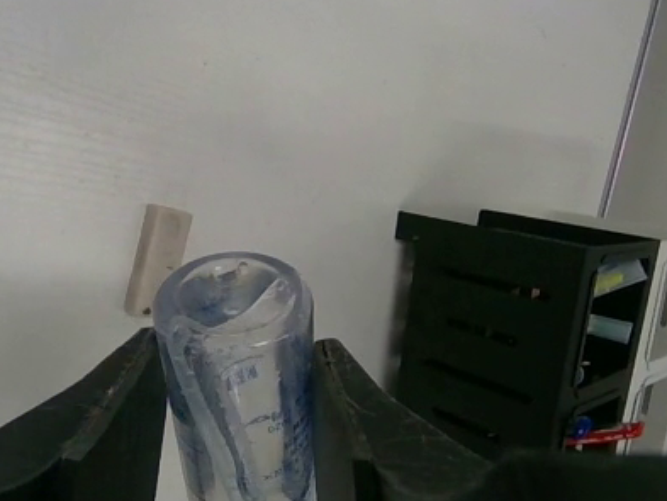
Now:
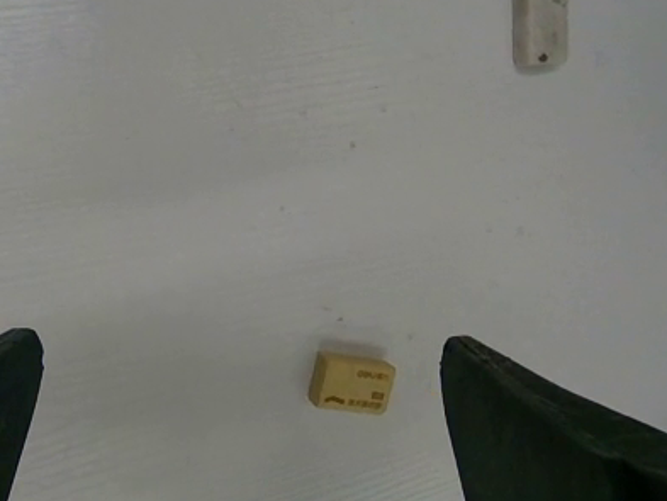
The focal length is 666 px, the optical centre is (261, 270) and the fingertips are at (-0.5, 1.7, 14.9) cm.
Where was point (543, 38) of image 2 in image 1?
[151, 295]
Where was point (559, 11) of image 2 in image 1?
[168, 276]
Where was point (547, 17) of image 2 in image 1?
[158, 279]
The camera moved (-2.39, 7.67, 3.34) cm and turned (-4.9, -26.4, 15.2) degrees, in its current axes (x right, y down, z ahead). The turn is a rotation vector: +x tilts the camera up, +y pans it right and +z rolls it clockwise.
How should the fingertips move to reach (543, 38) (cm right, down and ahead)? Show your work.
Same point in image 1: (151, 295)
Lens distortion: small
Without the rotation = (151, 295) rotated by (4.9, 26.4, -15.2) degrees = (464, 224)
Disparity in y = 224 − 38 = 186 px
Pixels from centre = 224 − 270 = -46 px
Depth = (focal length × move down − pixels from centre × move ahead) / disparity = (666 × 7.67 − (-46) × 3.34) / 186 = (5108.22 − (-153.64)) / 186 = 5261.86 / 186 = 28.3 cm
Right of the camera ≈ 12.1 cm
Down from the camera ≈ -10.0 cm
Offset = (right, down, depth) − fingertips = (12.1, -10.0, 28.3) − (-0.5, 1.7, 14.9) = (12.6, -11.7, 13.4) cm
Between the fingers? no
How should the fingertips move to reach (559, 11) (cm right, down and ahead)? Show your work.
Same point in image 1: (168, 276)
Lens distortion: small
Without the rotation = (168, 276) rotated by (4.9, 26.4, -15.2) degrees = (477, 200)
Disparity in y = 200 − 11 = 189 px
Pixels from centre = 200 − 270 = -70 px
Depth = (focal length × move down − pixels from centre × move ahead) / disparity = (666 × 7.67 − (-70) × 3.34) / 189 = (5108.22 − (-233.8)) / 189 = 5342.02 / 189 = 28.3 cm
Right of the camera ≈ 12.8 cm
Down from the camera ≈ -11.1 cm
Offset = (right, down, depth) − fingertips = (12.8, -11.1, 28.3) − (-0.5, 1.7, 14.9) = (13.3, -12.8, 13.4) cm
Between the fingers? no
